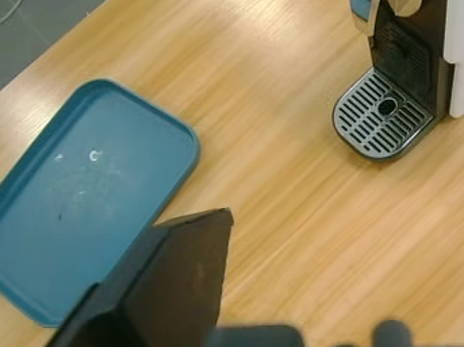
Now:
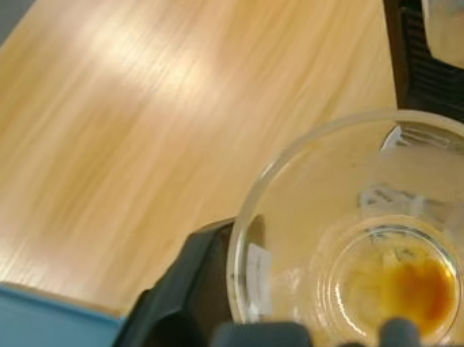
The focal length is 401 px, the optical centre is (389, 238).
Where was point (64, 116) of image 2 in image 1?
[190, 9]
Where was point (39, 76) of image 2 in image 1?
out of view
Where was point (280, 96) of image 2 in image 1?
[317, 34]
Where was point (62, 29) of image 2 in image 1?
out of view
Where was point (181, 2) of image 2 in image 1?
out of view
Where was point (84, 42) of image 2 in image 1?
out of view
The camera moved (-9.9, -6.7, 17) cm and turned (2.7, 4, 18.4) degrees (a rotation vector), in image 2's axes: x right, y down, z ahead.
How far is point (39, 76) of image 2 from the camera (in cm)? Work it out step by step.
In image 1: out of view, so can't triangulate
Depth ≈ 29.0 cm
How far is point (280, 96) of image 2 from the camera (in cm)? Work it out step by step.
In image 1: (317, 34)
Lens distortion: small
With the camera's turn undone = (317, 34) rotated by (-2.7, -4, -18.4) degrees = (232, 90)
Parallax in x = 232 - 280 = -48 px
Pixels from centre = 232 - 389 = -157 px
Depth = (focal length * move right - pixels from centre * move ahead) / parallax = (401 * (-9.9) - (-157) * 17) / (-48) = (-3969.9 - (-2669)) / (-48) = -1300.9 / (-48) = 27.1 cm
